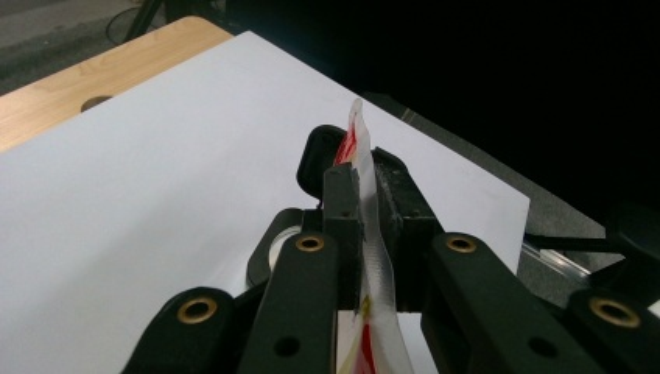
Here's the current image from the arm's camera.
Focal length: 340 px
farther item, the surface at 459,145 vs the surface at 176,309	the surface at 459,145
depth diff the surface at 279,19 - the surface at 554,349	95.9 cm
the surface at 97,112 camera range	37.1 cm
